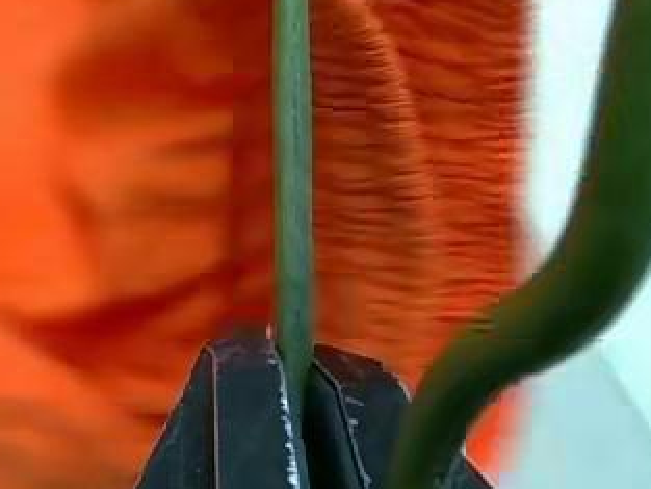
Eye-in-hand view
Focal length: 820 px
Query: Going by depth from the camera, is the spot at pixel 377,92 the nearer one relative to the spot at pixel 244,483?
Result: no
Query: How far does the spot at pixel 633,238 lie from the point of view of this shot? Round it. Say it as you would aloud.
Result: five centimetres
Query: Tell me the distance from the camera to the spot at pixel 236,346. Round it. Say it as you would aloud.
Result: eight centimetres
